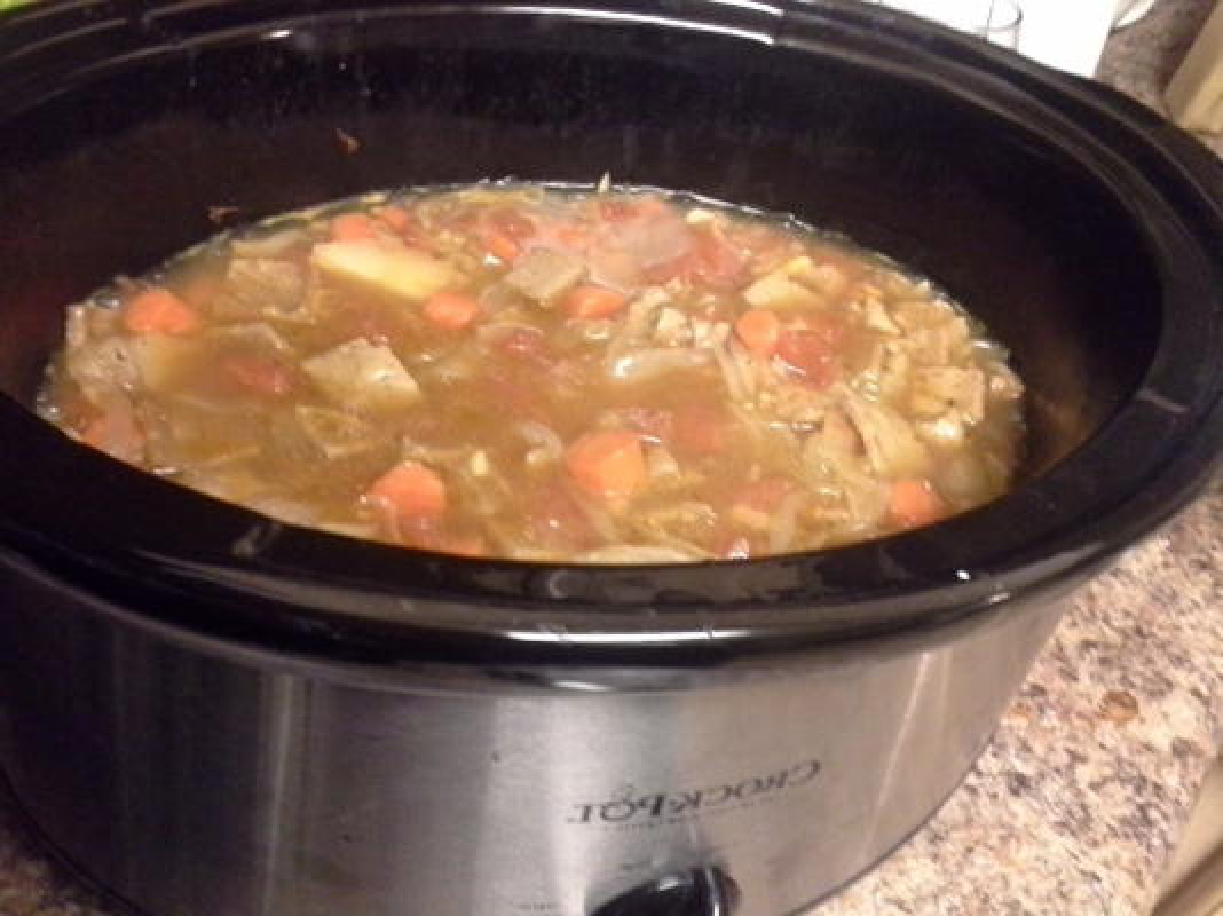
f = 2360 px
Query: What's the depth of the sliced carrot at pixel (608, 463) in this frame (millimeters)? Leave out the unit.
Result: 605
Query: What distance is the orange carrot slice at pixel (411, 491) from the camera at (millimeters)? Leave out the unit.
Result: 587
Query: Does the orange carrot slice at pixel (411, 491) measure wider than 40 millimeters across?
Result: no
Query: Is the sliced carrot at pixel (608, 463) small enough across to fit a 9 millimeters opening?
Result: no
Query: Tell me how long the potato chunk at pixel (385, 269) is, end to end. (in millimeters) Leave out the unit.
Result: 42
